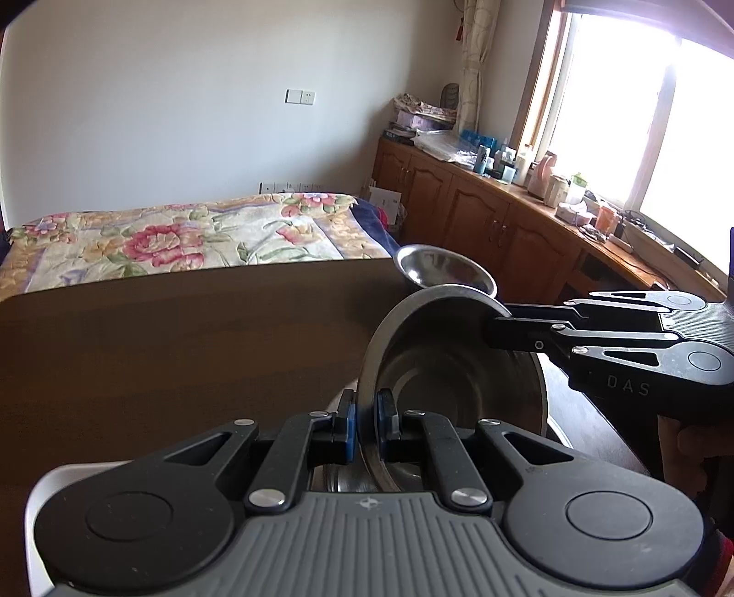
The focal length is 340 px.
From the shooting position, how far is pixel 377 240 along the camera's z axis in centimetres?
120.6

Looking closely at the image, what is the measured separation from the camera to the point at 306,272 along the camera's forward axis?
1.372 feet

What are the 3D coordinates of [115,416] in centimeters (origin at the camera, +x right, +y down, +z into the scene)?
(-19.7, 7.3, 20.0)

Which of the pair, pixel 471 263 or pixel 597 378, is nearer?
pixel 597 378

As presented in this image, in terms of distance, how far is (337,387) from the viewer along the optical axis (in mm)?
283

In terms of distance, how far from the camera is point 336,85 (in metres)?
1.72

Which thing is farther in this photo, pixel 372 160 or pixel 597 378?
pixel 372 160

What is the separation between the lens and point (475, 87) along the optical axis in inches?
64.63

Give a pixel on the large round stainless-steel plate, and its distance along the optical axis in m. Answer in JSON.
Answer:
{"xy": [464, 381], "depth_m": 0.198}

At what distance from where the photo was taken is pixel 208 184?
5.756ft

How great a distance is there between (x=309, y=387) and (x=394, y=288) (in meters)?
0.20

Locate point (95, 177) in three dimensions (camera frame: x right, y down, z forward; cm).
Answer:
(-158.0, -81.5, 132.9)

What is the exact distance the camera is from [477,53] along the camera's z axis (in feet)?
4.97

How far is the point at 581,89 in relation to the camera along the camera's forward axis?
4.218ft

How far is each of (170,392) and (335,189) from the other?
215.2 centimetres

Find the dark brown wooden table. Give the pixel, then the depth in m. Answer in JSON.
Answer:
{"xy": [161, 349], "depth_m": 0.265}

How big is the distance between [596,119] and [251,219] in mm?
1751

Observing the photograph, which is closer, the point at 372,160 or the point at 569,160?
the point at 569,160

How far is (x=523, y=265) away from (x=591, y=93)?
1.12 metres
